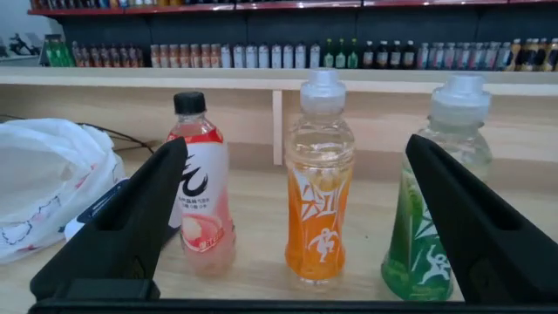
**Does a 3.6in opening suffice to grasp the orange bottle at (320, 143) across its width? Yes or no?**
yes

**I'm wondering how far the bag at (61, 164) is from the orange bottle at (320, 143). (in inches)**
about 23.3in

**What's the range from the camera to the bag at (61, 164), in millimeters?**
about 586mm

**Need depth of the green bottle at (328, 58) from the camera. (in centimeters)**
about 194.5cm

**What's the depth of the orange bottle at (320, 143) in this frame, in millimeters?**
about 248mm

